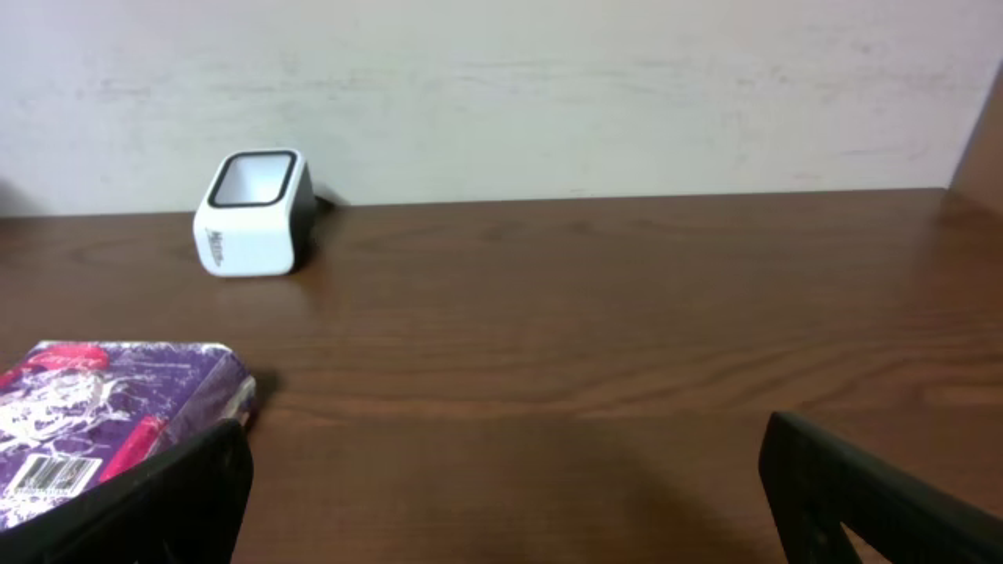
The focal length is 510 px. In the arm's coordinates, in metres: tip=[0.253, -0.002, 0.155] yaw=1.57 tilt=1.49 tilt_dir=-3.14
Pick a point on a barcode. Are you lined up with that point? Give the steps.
Barcode: pixel (54, 477)
Spot straight below the gripper: below the picture
Offset right in the picture: about -0.202 m
Offset up in the picture: about 0.085 m
Picture right, in the arm's axes = (cos(yaw), sin(yaw)) = (cos(1.57), sin(1.57)) = (0.001, 1.000)
Picture up, in the arm's axes = (-sin(yaw), cos(yaw)) = (-1.000, 0.001)
Move = offset right * picture right + offset up * picture up = -0.202 * (0.001, 1.000) + 0.085 * (-1.000, 0.001) = (-0.085, -0.202) m
Goal = tip + move = (0.253, -0.002) + (-0.085, -0.202) = (0.168, -0.204) m
Length of the move = sqrt((-0.085)^2 + (-0.202)^2) = 0.219 m
Lined up (within 0.02 m)? 0.219 >= 0.02, so no
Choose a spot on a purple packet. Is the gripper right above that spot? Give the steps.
Purple packet: pixel (105, 401)
Spot straight below the gripper: below the picture
Offset right in the picture: about -0.205 m
Offset up in the picture: about 0.127 m
Picture right, in the arm's axes = (cos(yaw), sin(yaw)) = (cos(1.57), sin(1.57)) = (0.001, 1.000)
Picture up, in the arm's axes = (-sin(yaw), cos(yaw)) = (-1.000, 0.001)
Move = offset right * picture right + offset up * picture up = -0.205 * (0.001, 1.000) + 0.127 * (-1.000, 0.001) = (-0.127, -0.205) m
Goal = tip + move = (0.253, -0.002) + (-0.127, -0.205) = (0.126, -0.207) m
Length of the move = sqrt((-0.127)^2 + (-0.205)^2) = 0.241 m
Lined up (within 0.02 m)? 0.241 >= 0.02, so no
